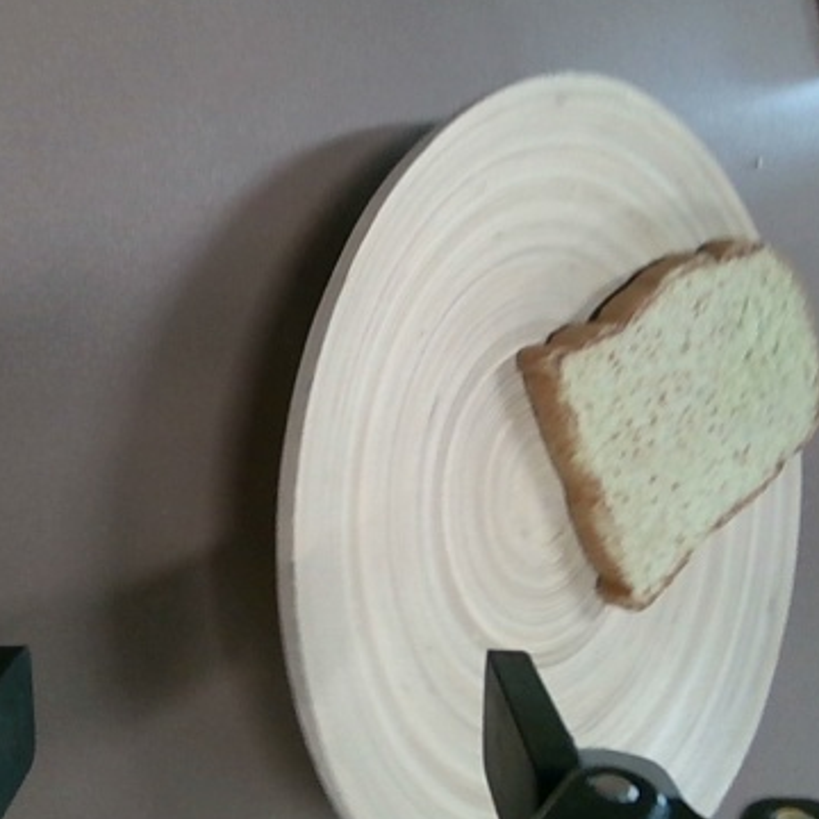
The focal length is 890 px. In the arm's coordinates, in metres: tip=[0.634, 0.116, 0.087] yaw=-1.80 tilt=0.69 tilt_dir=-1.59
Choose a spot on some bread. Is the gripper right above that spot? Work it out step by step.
Bread: at (676, 401)
Spot straight below the gripper: (66, 629)
Gap right in the image ≈ 0.239 m
Gap up in the image ≈ 0.058 m
Image right, in the arm's axes = (cos(yaw), sin(yaw)) = (cos(-1.80), sin(-1.80)) = (-0.227, -0.974)
Image up, in the arm's axes = (-sin(yaw), cos(yaw)) = (0.974, -0.227)
Move = gap right × image right + gap up × image up = 0.239 × (-0.227, -0.974) + 0.058 × (0.974, -0.227) = (0.002, -0.246) m
New position = tip + move = (0.634, 0.116) + (0.002, -0.246) = (0.636, -0.130) m
Distance to move = √(0.002² + (-0.246)²) = 0.246 m
Lined up (within 0.02 m)? 0.246 ≥ 0.02, so no
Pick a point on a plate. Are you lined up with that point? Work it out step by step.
Plate: at (428, 549)
Spot straight below the gripper: (66, 629)
Gap right in the image ≈ 0.122 m
Gap up in the image ≈ 0.009 m
Image right, in the arm's axes = (cos(yaw), sin(yaw)) = (cos(-1.80), sin(-1.80)) = (-0.227, -0.974)
Image up, in the arm's axes = (-sin(yaw), cos(yaw)) = (0.974, -0.227)
Move = gap right × image right + gap up × image up = 0.122 × (-0.227, -0.974) + 0.009 × (0.974, -0.227) = (-0.019, -0.121) m
New position = tip + move = (0.634, 0.116) + (-0.019, -0.121) = (0.615, -0.005) m
Distance to move = √((-0.019)² + (-0.121)²) = 0.122 m
Lined up (within 0.02 m)? 0.122 ≥ 0.02, so no
